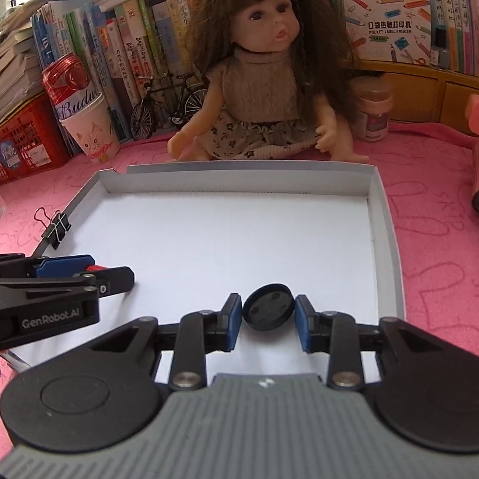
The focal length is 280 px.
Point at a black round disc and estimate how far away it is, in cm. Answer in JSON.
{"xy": [269, 306], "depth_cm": 15.8}
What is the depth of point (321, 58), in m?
0.234
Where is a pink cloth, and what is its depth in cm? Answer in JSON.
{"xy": [464, 295], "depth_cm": 16.3}
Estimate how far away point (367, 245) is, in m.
0.202
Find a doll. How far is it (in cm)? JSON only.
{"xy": [280, 97], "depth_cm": 26.2}
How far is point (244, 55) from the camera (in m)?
0.235
